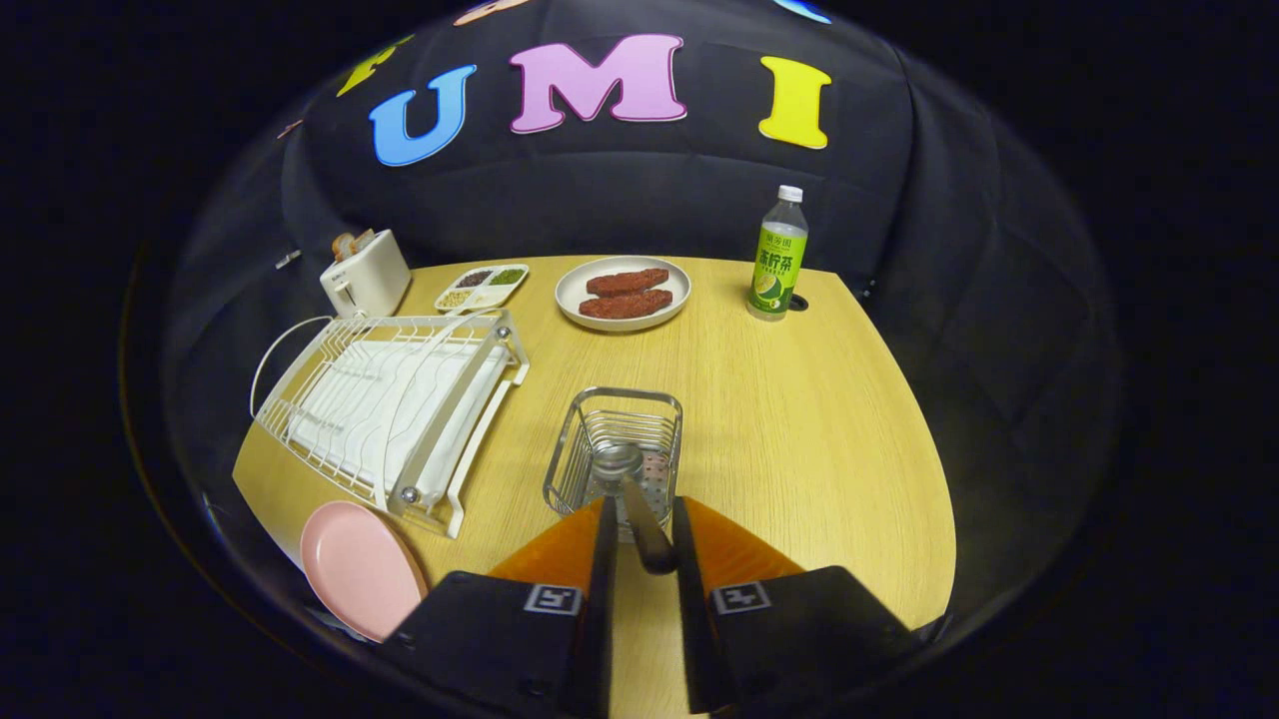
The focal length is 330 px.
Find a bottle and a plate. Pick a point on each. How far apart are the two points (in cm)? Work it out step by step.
Bottle: pixel (783, 233), depth ≈ 33.4 cm
Plate: pixel (571, 291), depth ≈ 47.1 cm
Gap in the image plane ≈ 28.3 cm
Depth gap = 47.1 − 33.4 = 13.7 cm
Distance = √(gap in the image plane² + depth gap²) = √(28.3² + 13.7²) = 31.4 cm
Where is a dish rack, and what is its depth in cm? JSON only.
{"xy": [384, 400], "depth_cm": 31.0}
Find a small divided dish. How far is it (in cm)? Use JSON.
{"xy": [482, 296], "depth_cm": 46.7}
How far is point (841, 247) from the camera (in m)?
0.624
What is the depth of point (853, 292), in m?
0.726
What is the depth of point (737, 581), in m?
0.073
